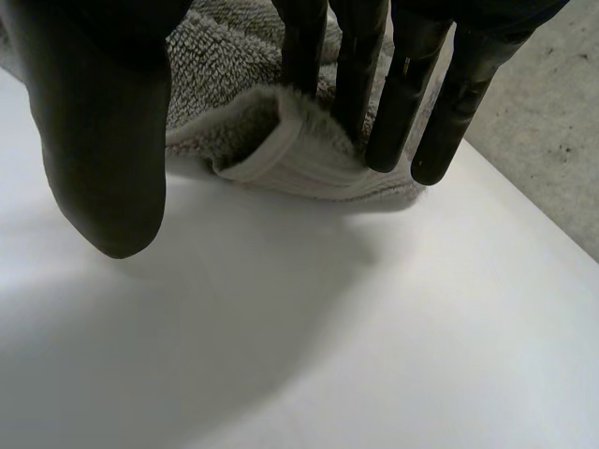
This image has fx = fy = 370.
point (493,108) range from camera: 54 cm
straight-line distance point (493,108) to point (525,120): 5 cm
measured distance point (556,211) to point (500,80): 20 cm
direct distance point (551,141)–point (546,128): 2 cm
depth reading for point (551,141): 50 cm
